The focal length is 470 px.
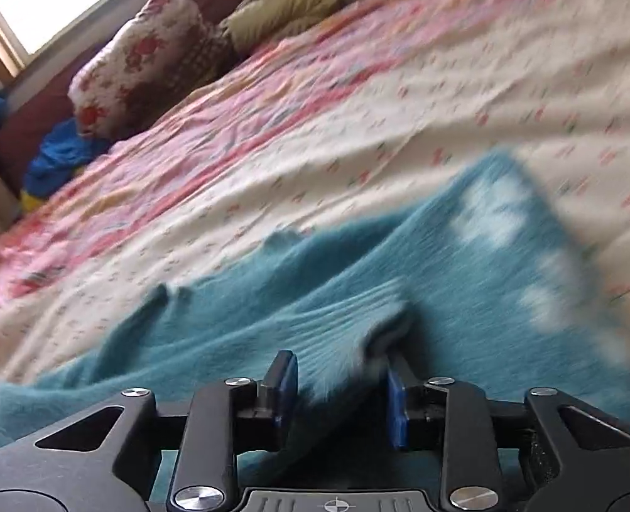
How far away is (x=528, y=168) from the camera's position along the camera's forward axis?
26.5cm

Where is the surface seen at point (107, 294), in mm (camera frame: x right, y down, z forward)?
(-209, 39, 437)

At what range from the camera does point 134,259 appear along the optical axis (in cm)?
46.1

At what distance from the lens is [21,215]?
67.01 inches

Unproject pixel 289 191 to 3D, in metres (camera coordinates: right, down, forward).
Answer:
(-0.022, -0.055, 0.399)

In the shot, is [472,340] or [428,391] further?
[472,340]

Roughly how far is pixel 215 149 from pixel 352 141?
9.86 inches

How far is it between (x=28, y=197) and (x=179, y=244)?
1.65m

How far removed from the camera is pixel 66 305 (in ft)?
1.52

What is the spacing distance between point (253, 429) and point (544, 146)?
10.49 inches

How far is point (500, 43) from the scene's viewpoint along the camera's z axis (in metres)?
0.44

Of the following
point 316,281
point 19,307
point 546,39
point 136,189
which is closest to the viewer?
point 316,281

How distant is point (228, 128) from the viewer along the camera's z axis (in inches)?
24.31

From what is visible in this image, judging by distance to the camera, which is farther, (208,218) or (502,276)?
(208,218)

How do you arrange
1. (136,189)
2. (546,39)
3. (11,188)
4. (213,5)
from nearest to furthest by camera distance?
(546,39) → (136,189) → (213,5) → (11,188)

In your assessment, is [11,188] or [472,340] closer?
[472,340]

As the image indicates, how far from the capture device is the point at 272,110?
1.985 ft

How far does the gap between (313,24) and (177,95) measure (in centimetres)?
52.0

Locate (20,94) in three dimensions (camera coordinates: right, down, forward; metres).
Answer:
(-1.469, -0.785, 1.890)

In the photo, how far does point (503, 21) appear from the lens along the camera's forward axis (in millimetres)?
490

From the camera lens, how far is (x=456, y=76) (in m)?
0.42

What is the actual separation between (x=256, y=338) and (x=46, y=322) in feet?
1.25

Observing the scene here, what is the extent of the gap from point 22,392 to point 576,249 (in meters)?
0.36
